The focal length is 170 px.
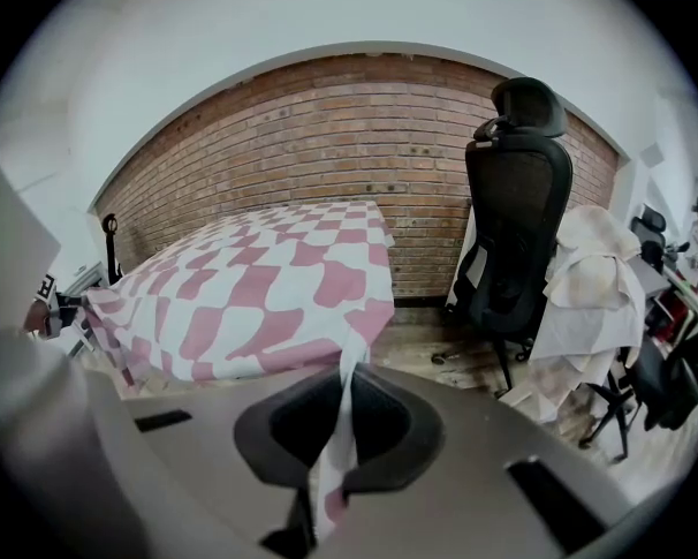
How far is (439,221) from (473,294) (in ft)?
1.514

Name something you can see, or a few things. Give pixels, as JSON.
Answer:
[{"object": "black office chair", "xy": [517, 212]}, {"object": "tablecloth", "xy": [262, 288]}]

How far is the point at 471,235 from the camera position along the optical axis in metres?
0.834

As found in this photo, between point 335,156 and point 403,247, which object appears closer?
point 335,156

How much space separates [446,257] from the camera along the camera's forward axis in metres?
1.002

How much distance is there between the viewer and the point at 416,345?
0.986m

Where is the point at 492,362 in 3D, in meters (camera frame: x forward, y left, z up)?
(0.807, -0.847, -0.487)

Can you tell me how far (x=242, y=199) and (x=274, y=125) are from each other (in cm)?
46.2

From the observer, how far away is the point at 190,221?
985 millimetres

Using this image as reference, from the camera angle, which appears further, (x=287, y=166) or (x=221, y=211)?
(x=221, y=211)

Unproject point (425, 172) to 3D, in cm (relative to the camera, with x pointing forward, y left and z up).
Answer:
(75.4, -38.3, 53.3)

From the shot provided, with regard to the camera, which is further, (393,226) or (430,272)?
(430,272)

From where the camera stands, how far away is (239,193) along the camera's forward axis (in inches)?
34.29

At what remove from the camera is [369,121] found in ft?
2.122

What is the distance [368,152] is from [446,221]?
0.554 meters

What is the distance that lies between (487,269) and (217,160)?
146.7 cm

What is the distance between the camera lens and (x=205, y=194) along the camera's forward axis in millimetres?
872

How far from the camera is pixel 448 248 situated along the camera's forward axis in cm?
96.7
